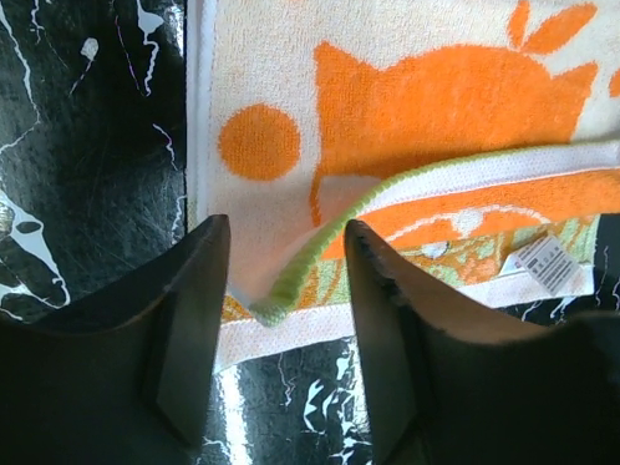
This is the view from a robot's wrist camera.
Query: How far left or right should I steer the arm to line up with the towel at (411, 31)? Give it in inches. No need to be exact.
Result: right 2 inches
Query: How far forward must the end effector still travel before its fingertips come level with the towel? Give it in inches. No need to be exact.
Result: 3 inches
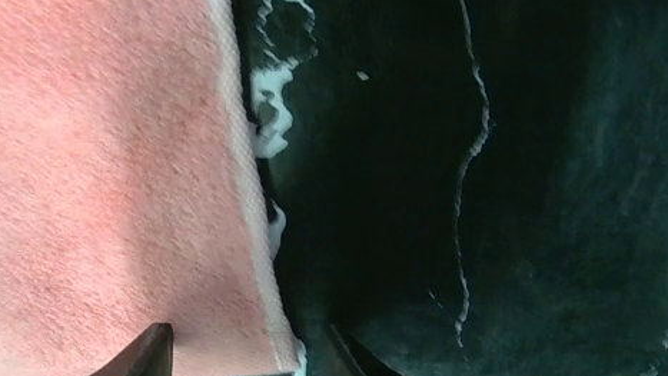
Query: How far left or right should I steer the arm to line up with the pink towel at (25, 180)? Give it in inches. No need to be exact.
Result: left 2 inches
